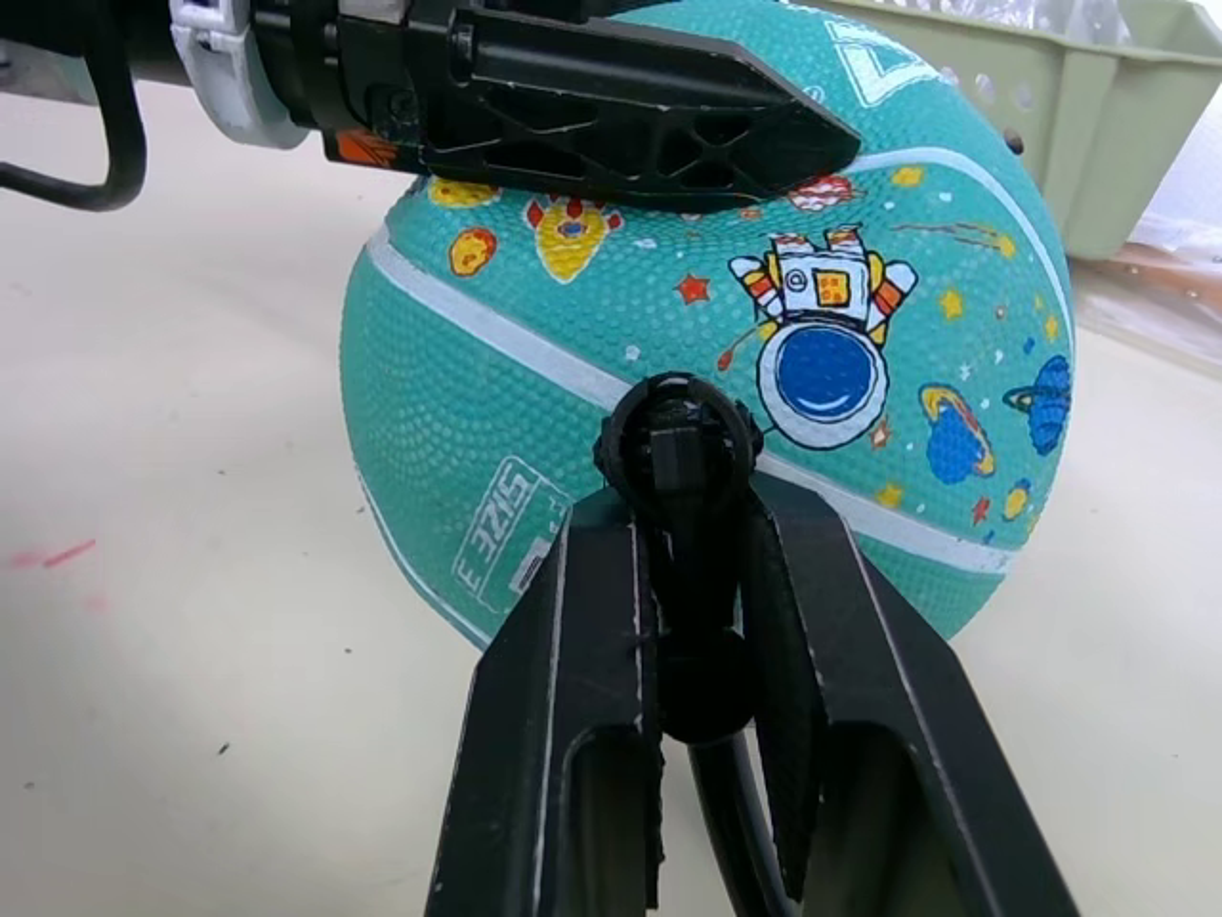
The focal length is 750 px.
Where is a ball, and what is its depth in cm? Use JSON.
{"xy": [881, 306], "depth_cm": 11.6}
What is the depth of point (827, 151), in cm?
12.7
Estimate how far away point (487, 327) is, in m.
0.12
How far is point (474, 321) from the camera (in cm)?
12.5
